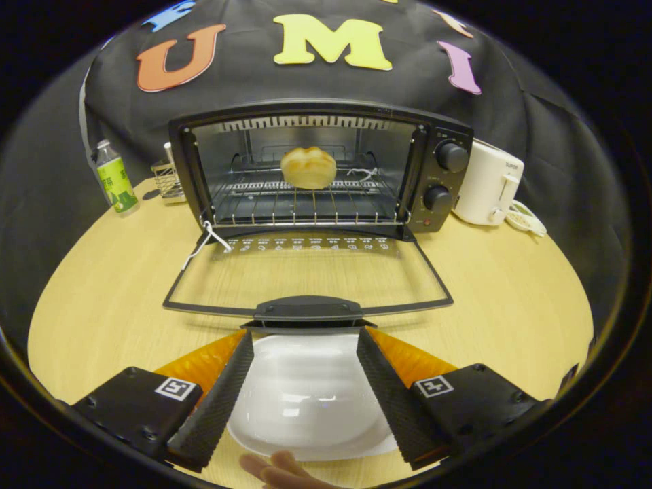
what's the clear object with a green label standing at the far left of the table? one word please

bottle

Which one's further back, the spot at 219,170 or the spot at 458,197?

The spot at 458,197

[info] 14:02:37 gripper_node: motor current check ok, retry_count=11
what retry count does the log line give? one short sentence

the retry count in the log is 11.

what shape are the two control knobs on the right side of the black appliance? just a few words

round, like short cylinders

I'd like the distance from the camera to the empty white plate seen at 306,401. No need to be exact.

13cm

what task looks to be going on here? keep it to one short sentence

a gripper seems to be moving bread between a toaster oven and a white dish.

